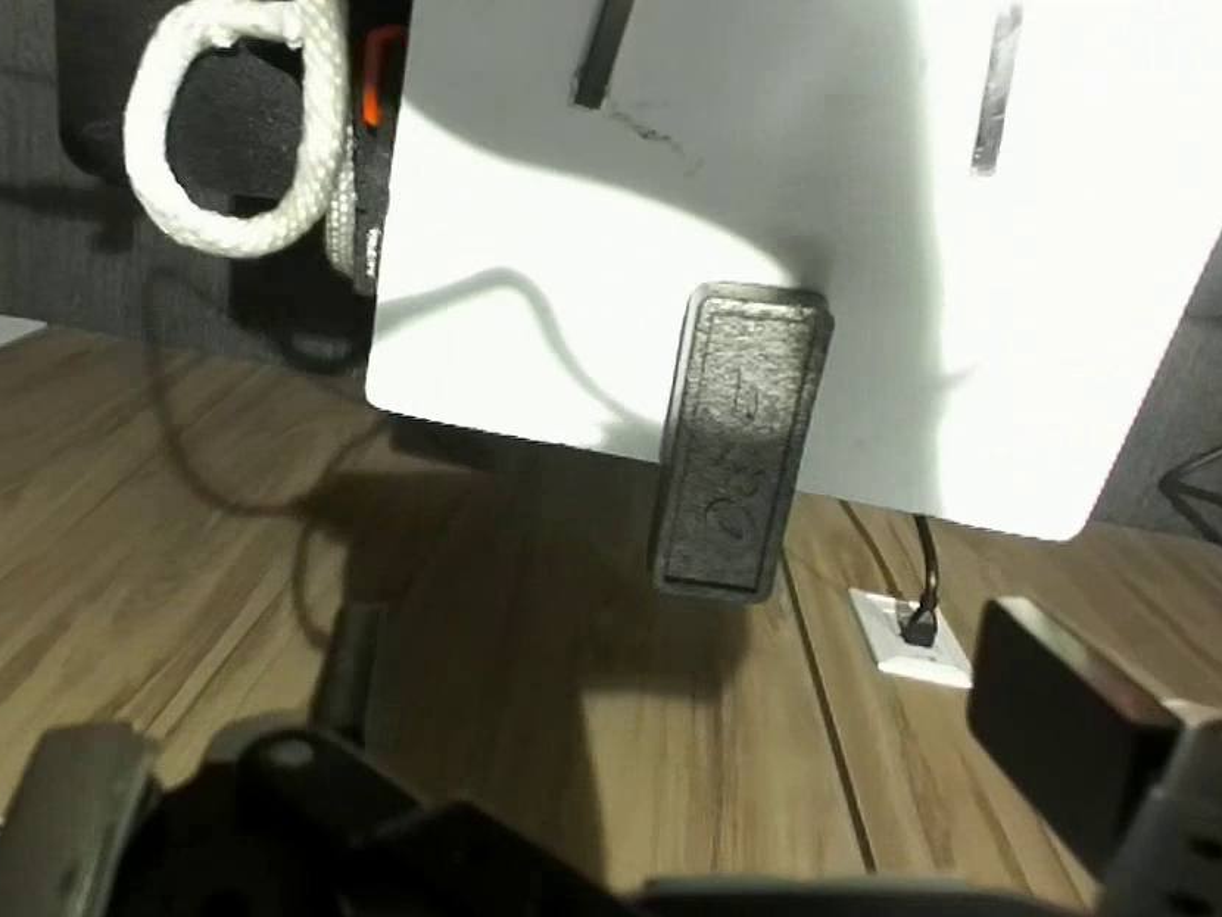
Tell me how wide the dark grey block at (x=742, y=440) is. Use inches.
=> 2.1
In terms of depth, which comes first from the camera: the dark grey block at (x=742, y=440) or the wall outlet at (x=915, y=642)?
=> dark grey block
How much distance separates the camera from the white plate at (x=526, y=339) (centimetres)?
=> 44.2
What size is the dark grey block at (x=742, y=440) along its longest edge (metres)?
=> 0.126
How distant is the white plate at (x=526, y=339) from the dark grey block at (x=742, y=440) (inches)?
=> 3.8
